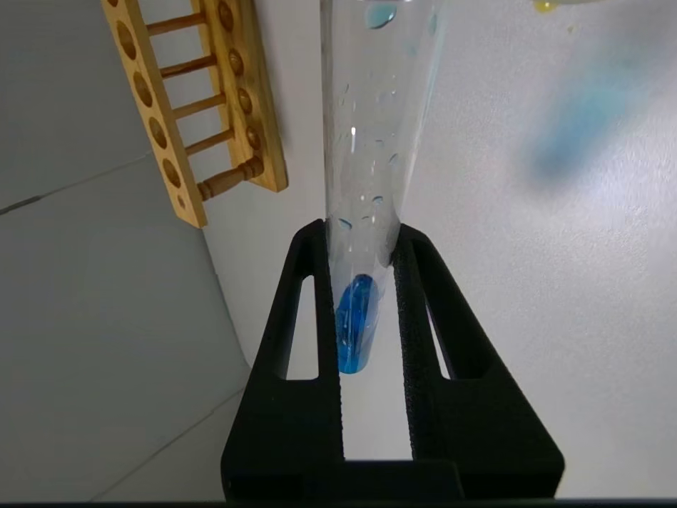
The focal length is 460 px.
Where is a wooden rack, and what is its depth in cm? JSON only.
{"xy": [257, 143], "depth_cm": 37.5}
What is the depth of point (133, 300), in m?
0.588
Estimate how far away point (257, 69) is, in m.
0.330
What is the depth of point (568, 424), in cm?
27.6
